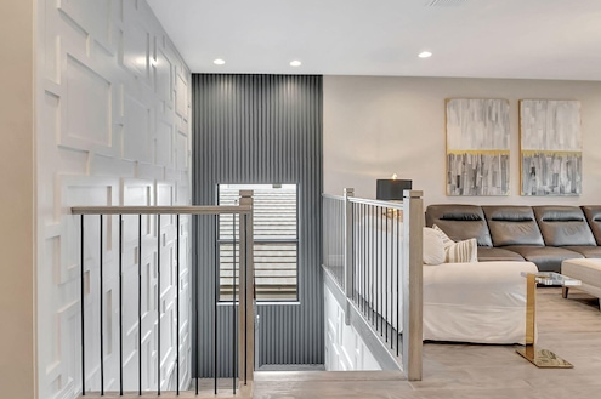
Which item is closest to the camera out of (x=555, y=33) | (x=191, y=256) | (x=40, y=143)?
(x=40, y=143)

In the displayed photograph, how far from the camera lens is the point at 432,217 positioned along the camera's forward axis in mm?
5986

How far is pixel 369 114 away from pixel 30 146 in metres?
4.98

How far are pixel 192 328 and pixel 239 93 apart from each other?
10.1ft

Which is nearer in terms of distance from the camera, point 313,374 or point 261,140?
point 313,374

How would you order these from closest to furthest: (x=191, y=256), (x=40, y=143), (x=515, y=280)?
1. (x=40, y=143)
2. (x=515, y=280)
3. (x=191, y=256)

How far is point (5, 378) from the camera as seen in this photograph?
6.01 ft

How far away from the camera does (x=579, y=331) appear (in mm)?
3616

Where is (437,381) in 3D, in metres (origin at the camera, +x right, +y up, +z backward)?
(0.75, -1.01, -2.60)

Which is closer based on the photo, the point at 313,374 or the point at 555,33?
the point at 313,374

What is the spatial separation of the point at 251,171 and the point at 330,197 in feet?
3.87

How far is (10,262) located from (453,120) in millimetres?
5743

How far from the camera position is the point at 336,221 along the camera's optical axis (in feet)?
17.9

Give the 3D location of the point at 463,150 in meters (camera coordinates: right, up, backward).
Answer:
(2.22, 0.67, -6.35)

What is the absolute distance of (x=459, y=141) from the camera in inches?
250

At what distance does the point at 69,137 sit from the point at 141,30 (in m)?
1.59

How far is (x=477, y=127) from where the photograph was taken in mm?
6352

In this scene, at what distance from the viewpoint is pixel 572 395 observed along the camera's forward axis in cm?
249

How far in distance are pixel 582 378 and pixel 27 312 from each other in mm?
2909

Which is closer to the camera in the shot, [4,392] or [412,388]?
[4,392]

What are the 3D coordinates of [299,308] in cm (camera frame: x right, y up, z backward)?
(-3, -144, -604)

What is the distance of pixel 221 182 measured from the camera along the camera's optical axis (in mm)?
5933

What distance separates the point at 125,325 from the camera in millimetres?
3013
